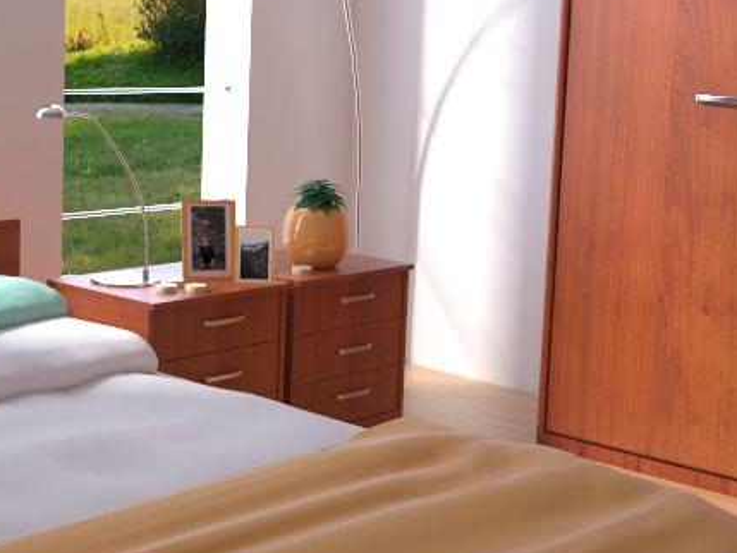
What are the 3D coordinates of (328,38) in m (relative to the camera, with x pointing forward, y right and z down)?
(4.66, -0.12, -0.73)

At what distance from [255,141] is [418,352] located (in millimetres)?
833

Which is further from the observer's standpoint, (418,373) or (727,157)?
(418,373)

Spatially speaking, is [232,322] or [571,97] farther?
[571,97]

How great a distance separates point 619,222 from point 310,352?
2.65 feet

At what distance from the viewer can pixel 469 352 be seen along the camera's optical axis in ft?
15.1

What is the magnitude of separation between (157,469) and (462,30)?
2.30m

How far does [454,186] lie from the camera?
4563mm

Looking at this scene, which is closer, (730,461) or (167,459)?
(167,459)

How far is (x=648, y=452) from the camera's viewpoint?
369cm

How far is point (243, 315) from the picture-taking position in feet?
11.6

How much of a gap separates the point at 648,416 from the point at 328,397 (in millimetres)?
776

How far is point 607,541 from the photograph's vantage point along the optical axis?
2.21 meters

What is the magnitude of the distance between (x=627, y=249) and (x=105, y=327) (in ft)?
4.19

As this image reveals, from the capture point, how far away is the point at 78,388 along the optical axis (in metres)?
3.00

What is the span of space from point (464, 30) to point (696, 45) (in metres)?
1.10

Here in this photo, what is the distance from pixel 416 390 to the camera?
4412 mm

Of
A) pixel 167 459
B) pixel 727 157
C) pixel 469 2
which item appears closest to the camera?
pixel 167 459

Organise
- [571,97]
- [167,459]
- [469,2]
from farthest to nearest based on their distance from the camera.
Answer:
[469,2]
[571,97]
[167,459]

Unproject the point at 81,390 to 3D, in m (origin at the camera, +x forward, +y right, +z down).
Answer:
(2.99, -0.57, 0.23)

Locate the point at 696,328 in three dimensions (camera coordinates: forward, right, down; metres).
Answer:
(3.58, 0.76, 0.12)

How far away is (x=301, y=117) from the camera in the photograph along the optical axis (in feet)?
15.2

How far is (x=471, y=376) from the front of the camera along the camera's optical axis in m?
4.59
